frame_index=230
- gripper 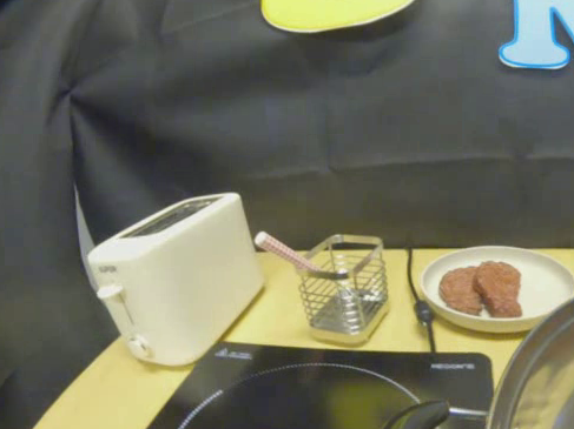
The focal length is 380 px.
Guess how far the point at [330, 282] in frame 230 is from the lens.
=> Roughly 45 cm from the viewpoint.
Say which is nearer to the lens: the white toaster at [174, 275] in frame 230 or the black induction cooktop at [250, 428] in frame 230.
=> The closer one is the black induction cooktop.
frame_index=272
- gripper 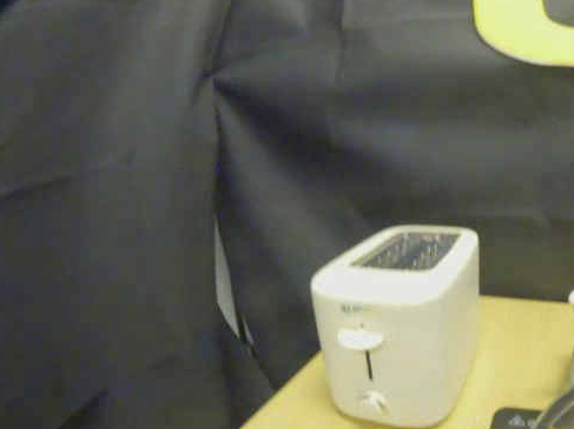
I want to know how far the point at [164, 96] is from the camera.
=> About 68 cm.
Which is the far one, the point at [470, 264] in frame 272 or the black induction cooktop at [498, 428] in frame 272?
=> The point at [470, 264] in frame 272 sits farther back.
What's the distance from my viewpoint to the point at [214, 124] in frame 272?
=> Somewhere near 77 cm.
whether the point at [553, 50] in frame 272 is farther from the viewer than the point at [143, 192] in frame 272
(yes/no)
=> no
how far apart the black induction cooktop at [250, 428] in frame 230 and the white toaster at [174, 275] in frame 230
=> That's roughly 24 cm.
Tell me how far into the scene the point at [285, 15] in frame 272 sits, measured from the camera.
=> 72 cm.
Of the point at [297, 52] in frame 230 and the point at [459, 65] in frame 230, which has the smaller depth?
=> the point at [459, 65] in frame 230
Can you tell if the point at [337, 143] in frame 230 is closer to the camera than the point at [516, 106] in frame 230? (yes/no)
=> no
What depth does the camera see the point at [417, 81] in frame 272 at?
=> 60 cm, roughly.
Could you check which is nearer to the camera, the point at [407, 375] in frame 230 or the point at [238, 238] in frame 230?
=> It looks like the point at [407, 375] in frame 230 is nearer.
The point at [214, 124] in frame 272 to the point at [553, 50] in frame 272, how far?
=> About 64 cm, straight-line.
